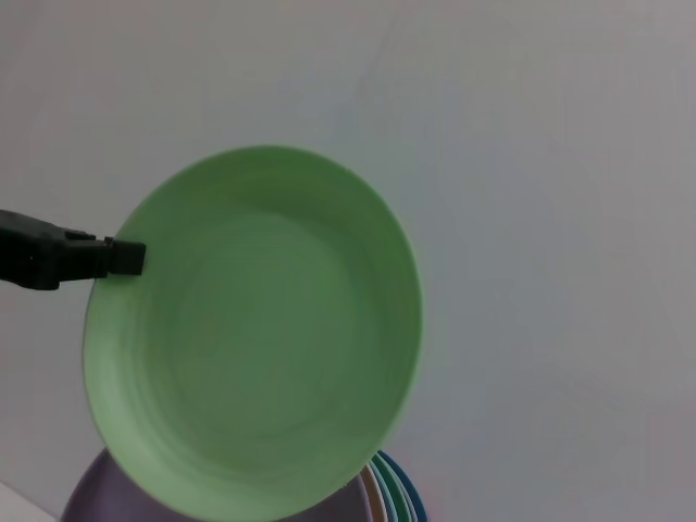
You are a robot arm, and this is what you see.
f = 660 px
Question: Find the depth of point (458, 498). Use cm.
Answer: approx. 56.1 centimetres

Question: Which is farther from the spot the photo was taken from, point (535, 407) or point (263, 111)?
Answer: point (263, 111)

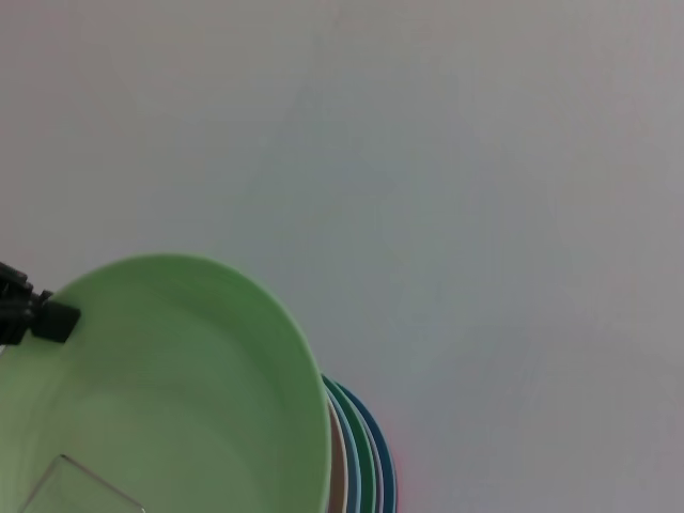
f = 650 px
Question: Find the depth of point (402, 367). Use cm.
Answer: approx. 56.8 centimetres

Question: Which is farther from the spot the photo was taken from, point (185, 78) or point (466, 265)?
Answer: point (185, 78)

